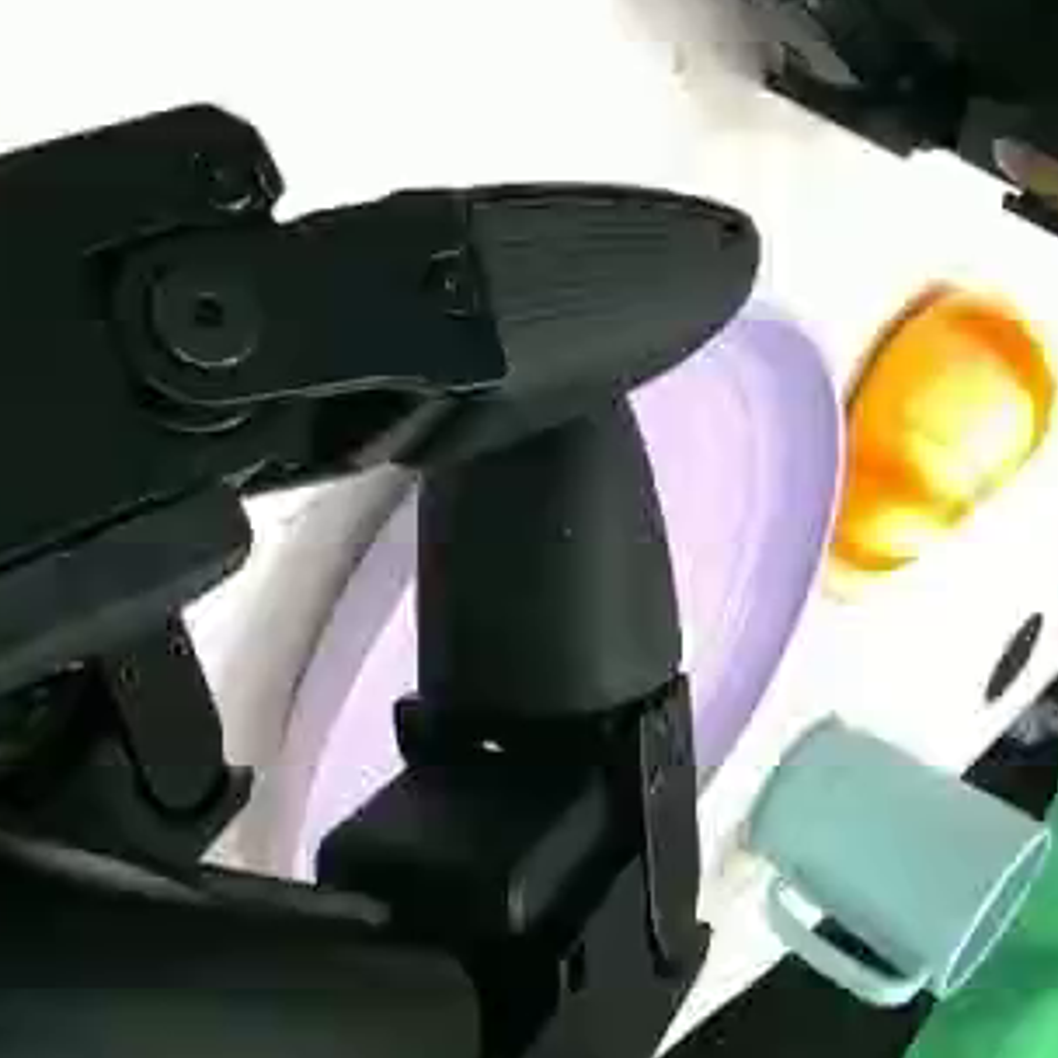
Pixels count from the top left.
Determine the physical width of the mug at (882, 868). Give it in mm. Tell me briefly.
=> The width across the mug at (882, 868) works out to 117 millimeters.
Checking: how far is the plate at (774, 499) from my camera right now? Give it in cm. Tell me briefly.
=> The plate at (774, 499) appears at a camera distance of 38.3 centimeters.
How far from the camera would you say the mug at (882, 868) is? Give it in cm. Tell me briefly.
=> The mug at (882, 868) is at a depth of 52.1 centimeters.
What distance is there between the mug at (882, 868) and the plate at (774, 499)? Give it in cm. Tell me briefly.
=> The estimated distance from the plate at (774, 499) to the mug at (882, 868) is 19.8 centimeters.
